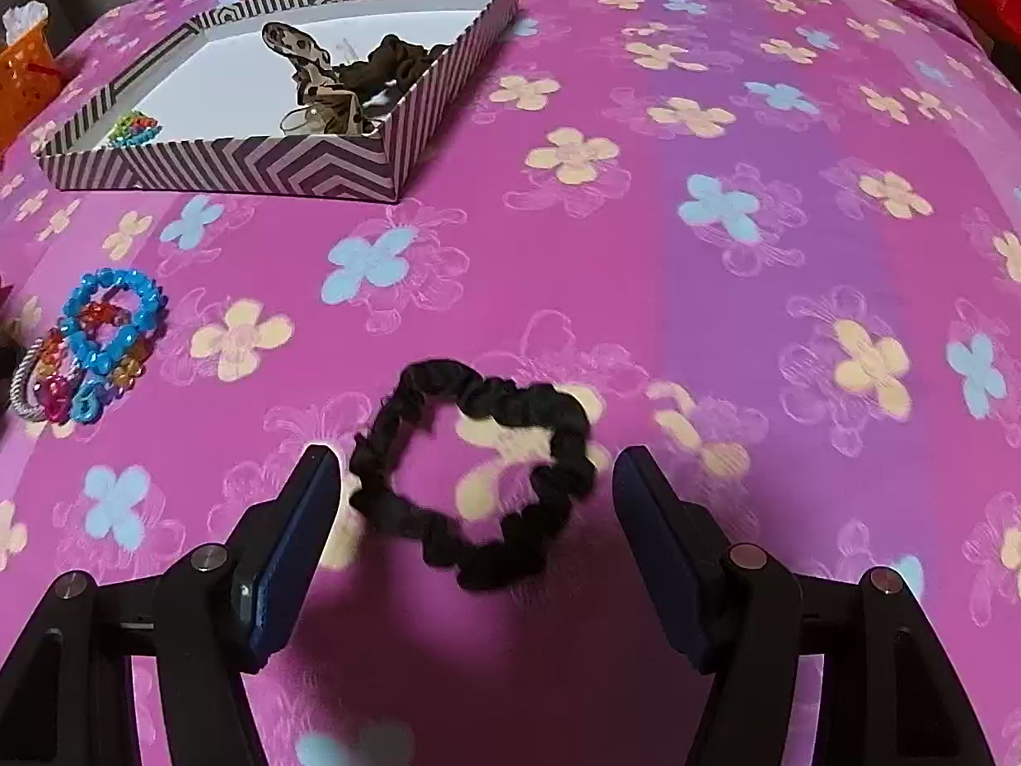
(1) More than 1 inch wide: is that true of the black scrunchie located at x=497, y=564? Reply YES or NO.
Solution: YES
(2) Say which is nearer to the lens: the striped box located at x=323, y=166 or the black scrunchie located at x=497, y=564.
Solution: the black scrunchie
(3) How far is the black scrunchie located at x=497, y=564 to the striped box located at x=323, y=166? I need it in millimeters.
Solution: 169 millimeters
